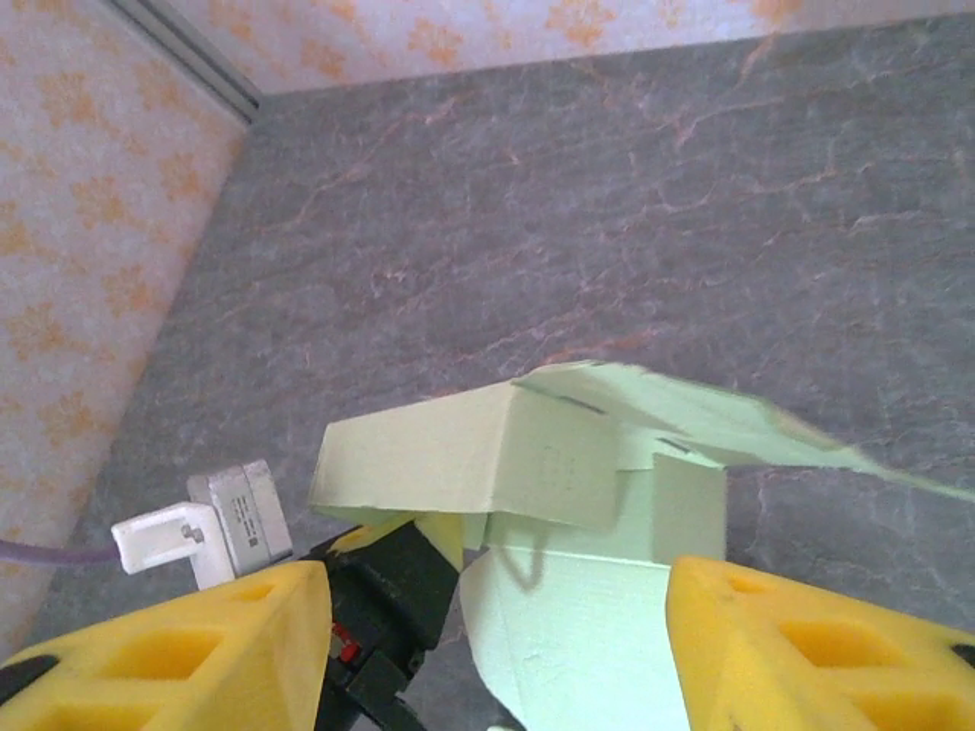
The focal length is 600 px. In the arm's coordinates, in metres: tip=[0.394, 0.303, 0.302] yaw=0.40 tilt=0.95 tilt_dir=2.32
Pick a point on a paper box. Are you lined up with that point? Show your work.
Paper box: pixel (503, 457)
Spot straight below the gripper: (719, 610)
Error right in the image ≈ -0.024 m
Error up in the image ≈ 0.036 m
Image right, in the arm's axes = (cos(yaw), sin(yaw)) = (cos(0.40), sin(0.40)) = (0.921, 0.389)
Image up, in the arm's axes = (-sin(yaw), cos(yaw)) = (-0.389, 0.921)
Move = error right × image right + error up × image up = -0.024 × (0.921, 0.389) + 0.036 × (-0.389, 0.921) = (-0.036, 0.024) m
Target = tip + move = (0.394, 0.303) + (-0.036, 0.024) = (0.358, 0.327) m
Distance to move = √((-0.036)² + 0.024²) = 0.043 m
Lined up (within 0.02 m)? 0.043 ≥ 0.02, so no
